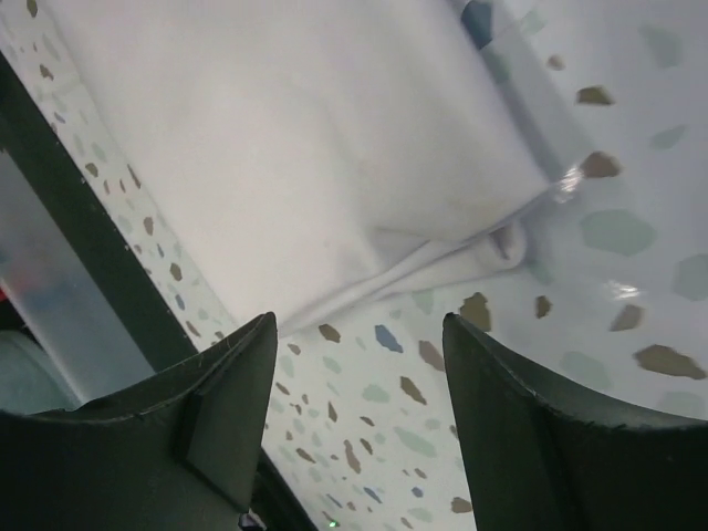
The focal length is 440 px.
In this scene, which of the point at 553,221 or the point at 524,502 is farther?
the point at 553,221

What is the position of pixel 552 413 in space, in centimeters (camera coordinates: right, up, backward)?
(2.9, -2.2, -6.6)

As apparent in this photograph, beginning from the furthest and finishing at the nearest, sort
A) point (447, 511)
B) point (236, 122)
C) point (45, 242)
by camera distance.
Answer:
point (45, 242), point (447, 511), point (236, 122)

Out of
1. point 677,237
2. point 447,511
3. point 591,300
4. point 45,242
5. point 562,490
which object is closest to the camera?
point 562,490

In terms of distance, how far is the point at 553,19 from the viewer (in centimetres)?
12.3

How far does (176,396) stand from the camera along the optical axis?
3.06 inches

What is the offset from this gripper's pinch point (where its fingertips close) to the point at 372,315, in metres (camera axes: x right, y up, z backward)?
(0.006, -0.005, -0.076)

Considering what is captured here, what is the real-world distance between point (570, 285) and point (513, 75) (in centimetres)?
7.4

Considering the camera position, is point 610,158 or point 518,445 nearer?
point 518,445

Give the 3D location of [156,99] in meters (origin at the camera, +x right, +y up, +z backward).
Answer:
(-0.097, 0.082, -0.204)

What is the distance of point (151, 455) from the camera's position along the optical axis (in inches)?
2.41

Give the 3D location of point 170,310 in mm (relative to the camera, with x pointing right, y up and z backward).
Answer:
(-167, -33, -376)

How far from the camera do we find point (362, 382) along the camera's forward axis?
25.6 centimetres

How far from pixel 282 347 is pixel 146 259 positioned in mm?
156

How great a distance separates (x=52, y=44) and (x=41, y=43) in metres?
0.016

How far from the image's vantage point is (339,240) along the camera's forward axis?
19.2cm

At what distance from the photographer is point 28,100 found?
0.358 m

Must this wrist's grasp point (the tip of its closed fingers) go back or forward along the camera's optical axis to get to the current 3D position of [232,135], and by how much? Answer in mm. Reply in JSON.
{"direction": "forward", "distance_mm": 45}

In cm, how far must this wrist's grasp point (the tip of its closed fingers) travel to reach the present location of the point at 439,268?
5.4

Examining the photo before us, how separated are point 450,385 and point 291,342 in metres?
0.164

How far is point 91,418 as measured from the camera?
60 mm

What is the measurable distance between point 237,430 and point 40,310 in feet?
2.341

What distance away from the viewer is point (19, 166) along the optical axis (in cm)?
42.8

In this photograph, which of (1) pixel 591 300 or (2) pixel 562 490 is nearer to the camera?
(2) pixel 562 490

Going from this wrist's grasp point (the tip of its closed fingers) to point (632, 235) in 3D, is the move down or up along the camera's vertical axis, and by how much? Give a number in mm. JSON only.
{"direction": "up", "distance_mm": 30}

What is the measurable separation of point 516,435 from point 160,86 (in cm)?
20.6

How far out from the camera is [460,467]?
0.776 feet
